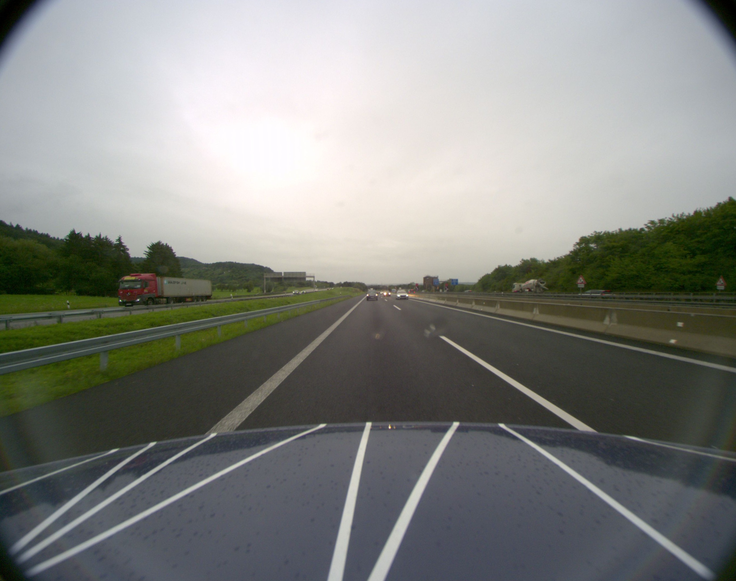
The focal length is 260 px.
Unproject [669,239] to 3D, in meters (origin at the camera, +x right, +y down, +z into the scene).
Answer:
(52.12, -9.41, 44.84)

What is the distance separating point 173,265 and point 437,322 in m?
90.3

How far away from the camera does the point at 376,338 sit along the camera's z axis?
898 cm

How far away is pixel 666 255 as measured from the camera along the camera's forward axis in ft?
130

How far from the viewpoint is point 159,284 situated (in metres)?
31.7

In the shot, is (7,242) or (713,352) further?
(7,242)

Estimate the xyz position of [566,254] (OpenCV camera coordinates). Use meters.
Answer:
(57.97, -11.58, 76.06)

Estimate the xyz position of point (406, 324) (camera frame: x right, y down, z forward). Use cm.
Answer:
(172, 147, 1211)

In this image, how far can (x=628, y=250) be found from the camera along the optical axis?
1857 inches

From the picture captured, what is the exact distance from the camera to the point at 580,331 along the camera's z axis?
8.74 metres

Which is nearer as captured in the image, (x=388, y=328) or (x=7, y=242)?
(x=388, y=328)

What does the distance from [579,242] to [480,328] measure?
69248 mm

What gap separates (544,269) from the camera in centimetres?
7910

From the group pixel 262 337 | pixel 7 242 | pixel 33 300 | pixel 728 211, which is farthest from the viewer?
pixel 7 242

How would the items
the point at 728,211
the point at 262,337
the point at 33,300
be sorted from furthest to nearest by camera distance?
the point at 33,300 → the point at 728,211 → the point at 262,337

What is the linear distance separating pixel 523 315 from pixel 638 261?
52.4 meters

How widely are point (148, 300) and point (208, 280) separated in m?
13.8

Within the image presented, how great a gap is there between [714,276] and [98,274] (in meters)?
114

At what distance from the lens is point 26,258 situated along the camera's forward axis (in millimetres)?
59456

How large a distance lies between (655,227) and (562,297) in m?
26.6

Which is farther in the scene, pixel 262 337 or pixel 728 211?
pixel 728 211

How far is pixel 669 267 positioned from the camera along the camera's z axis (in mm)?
38241

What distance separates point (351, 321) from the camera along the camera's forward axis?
14.2m
